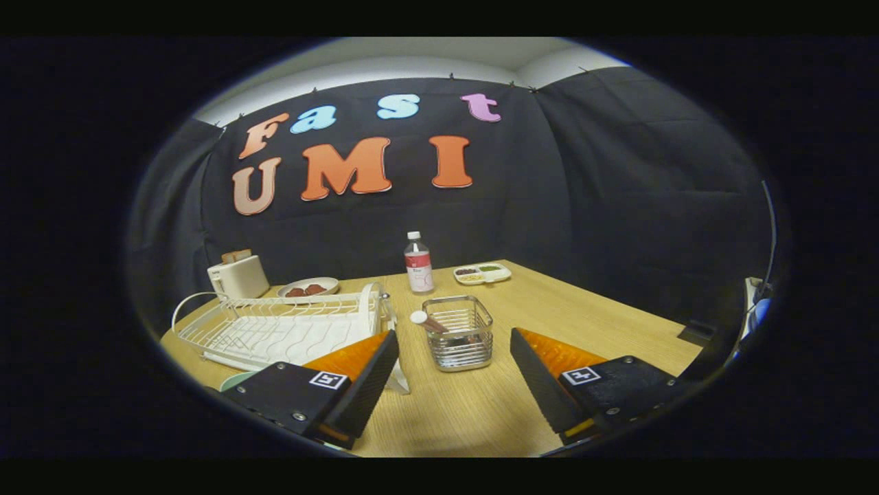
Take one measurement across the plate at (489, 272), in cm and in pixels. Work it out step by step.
Real size ≈ 16.1 cm
Edges: (455, 277), (509, 270)
Apparent size = sqrt((509 - 455)^2 + (277 - 270)^2) = 54 px
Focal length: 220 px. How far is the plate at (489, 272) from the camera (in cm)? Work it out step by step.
Distance from the camera = focal length * real size / apparent size = 220 * 16.1 / 54 = 65.6 cm
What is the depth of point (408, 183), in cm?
76.7
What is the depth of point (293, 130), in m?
0.630
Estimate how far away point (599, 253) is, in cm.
79.8
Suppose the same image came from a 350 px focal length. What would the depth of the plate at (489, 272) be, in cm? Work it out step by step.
Distance from the camera = focal length * real size / apparent size = 350 * 16.1 / 54 = 104.4 cm
